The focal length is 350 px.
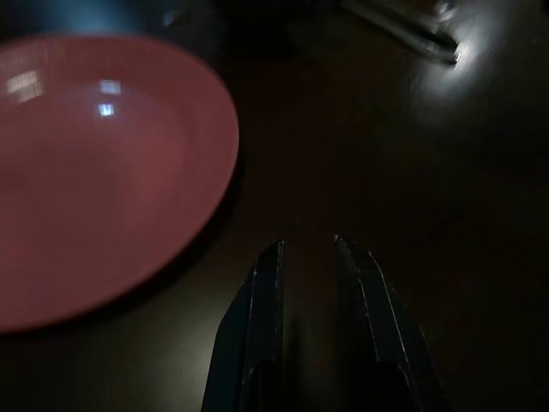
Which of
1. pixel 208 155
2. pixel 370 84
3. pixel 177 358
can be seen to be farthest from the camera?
pixel 370 84

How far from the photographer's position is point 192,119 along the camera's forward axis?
23.0 cm

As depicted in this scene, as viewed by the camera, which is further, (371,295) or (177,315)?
(177,315)

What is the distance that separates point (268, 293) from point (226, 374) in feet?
0.066

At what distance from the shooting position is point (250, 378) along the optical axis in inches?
2.44

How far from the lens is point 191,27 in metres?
0.300

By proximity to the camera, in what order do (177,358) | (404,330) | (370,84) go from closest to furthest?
(404,330) < (177,358) < (370,84)

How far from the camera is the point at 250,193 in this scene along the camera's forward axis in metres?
0.210

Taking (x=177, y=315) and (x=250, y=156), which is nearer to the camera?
(x=177, y=315)

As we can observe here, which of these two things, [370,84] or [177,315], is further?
[370,84]

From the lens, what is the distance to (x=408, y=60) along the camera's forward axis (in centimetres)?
28.3

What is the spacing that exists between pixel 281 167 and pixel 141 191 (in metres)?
0.086

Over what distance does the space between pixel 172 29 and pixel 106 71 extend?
0.077m

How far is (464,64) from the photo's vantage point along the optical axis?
11.03 inches

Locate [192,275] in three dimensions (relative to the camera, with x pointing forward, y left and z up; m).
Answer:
(0.180, 0.044, -0.038)

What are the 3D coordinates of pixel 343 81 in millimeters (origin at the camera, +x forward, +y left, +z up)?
(267, -50, 93)

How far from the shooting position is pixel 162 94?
245 mm

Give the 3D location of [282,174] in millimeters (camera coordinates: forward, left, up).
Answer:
(219, -3, 18)

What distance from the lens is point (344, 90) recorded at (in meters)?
0.261

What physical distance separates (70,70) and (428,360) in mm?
289

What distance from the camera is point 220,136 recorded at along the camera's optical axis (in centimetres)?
21.3

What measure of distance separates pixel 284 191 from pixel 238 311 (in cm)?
13.9
